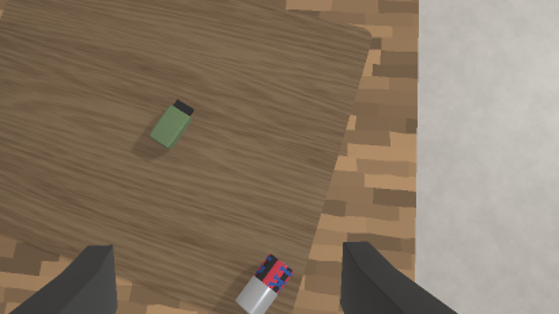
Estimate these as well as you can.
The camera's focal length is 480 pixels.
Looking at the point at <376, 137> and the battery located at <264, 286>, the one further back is the point at <376, 137>.
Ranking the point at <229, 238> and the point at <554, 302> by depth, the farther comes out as the point at <554, 302>.
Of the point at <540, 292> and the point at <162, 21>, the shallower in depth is the point at <162, 21>.
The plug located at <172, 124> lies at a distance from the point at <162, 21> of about 12.2 centimeters.
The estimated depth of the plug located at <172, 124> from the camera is 44.9 centimeters.
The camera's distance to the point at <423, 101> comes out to 138.6 centimeters.
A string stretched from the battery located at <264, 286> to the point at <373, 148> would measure 16.3 centimeters.
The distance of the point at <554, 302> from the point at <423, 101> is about 59.3 centimeters.
